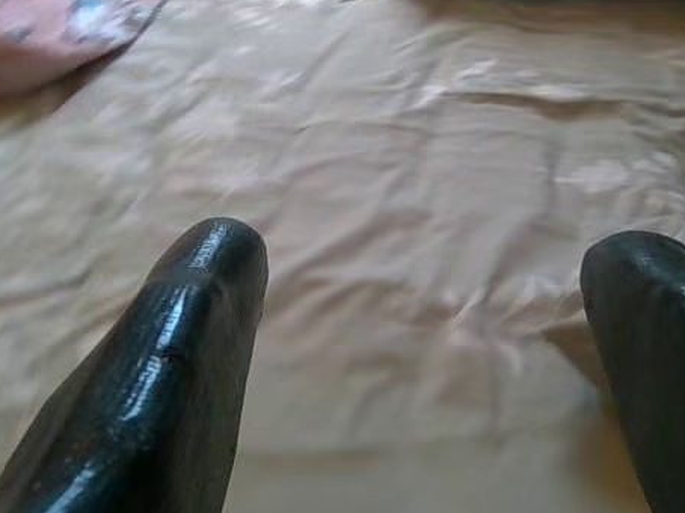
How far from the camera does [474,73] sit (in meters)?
0.719

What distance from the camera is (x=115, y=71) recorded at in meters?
0.725

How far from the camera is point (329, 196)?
57.2 cm

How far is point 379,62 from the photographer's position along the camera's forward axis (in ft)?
2.419

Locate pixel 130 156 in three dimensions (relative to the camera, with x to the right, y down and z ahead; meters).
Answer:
(-0.215, -0.102, 0.619)

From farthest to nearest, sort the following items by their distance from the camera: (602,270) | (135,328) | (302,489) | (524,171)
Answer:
(524,171) > (302,489) > (602,270) > (135,328)

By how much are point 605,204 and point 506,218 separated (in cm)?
10.3

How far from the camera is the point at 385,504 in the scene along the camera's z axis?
0.379m

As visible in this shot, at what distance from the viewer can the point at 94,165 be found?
609 mm

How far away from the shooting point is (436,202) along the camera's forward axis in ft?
1.856

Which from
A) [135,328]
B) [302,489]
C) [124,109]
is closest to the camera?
[135,328]

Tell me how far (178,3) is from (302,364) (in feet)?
2.025

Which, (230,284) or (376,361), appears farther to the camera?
(376,361)

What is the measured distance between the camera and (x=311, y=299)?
486 millimetres

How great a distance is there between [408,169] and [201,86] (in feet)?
0.911

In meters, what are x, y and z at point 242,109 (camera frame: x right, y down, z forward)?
(-0.112, -0.164, 0.673)

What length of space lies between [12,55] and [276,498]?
0.555m

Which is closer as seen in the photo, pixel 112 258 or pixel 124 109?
pixel 112 258

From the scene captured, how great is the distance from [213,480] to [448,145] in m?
0.581

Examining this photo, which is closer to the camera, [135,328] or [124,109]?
[135,328]

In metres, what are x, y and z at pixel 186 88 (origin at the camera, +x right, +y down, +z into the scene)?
(-0.182, -0.196, 0.703)

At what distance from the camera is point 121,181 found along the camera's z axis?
592 millimetres

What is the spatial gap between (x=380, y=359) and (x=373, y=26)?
1.713 feet
